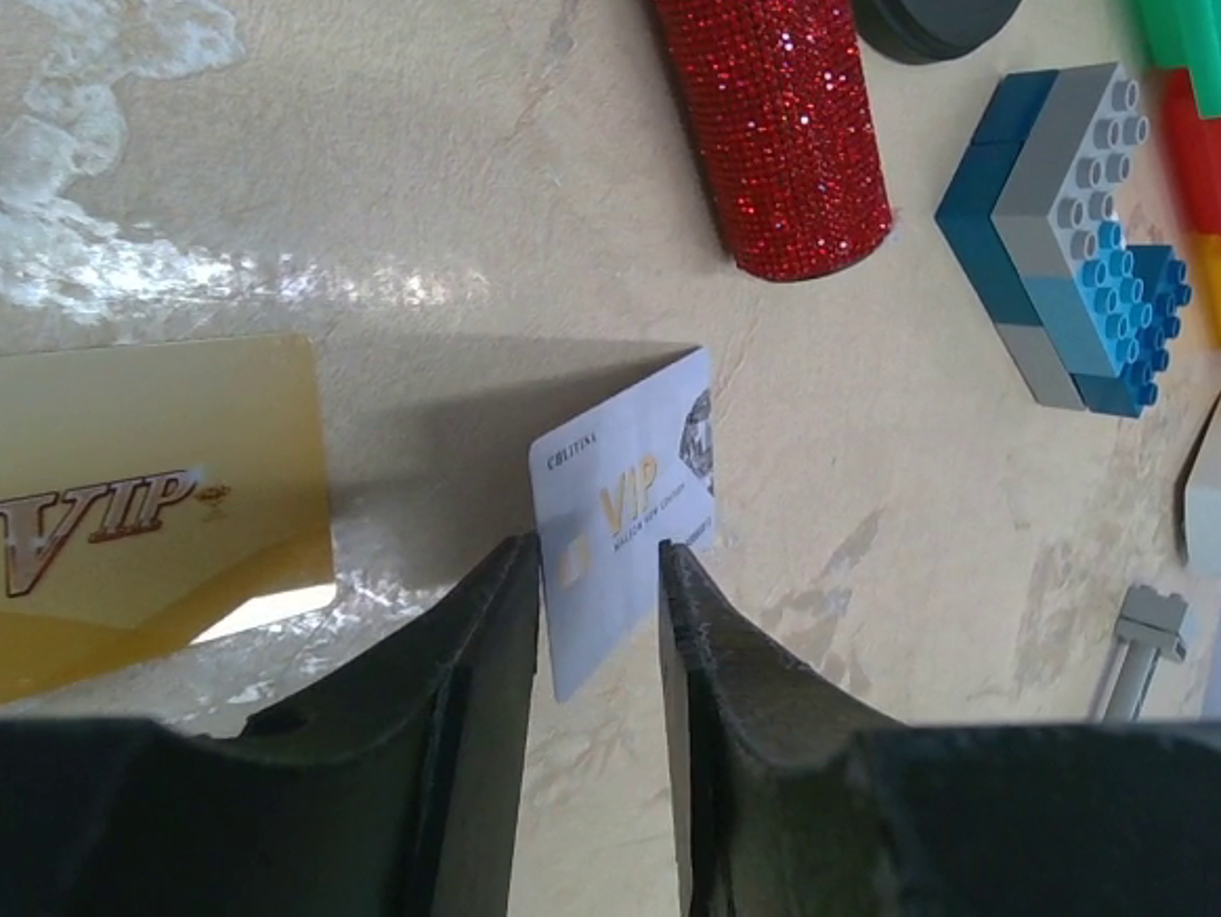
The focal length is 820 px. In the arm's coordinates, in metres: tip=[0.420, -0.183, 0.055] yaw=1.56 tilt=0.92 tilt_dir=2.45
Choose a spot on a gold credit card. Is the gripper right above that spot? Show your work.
Gold credit card: at (139, 485)
Spot straight below the gripper: (484, 508)
Error right in the picture ≈ -0.064 m
Error up in the picture ≈ 0.016 m
Picture right, in the arm's axes = (cos(yaw), sin(yaw)) = (cos(1.56), sin(1.56)) = (0.011, 1.000)
Picture up, in the arm's axes = (-sin(yaw), cos(yaw)) = (-1.000, 0.011)
Move = error right × picture right + error up × picture up = -0.064 × (0.011, 1.000) + 0.016 × (-1.000, 0.011) = (-0.017, -0.064) m
New position = tip + move = (0.420, -0.183) + (-0.017, -0.064) = (0.403, -0.247) m
Length of the move = √((-0.017)² + (-0.064)²) = 0.066 m
Lined up (within 0.02 m)? 0.066 ≥ 0.02, so no
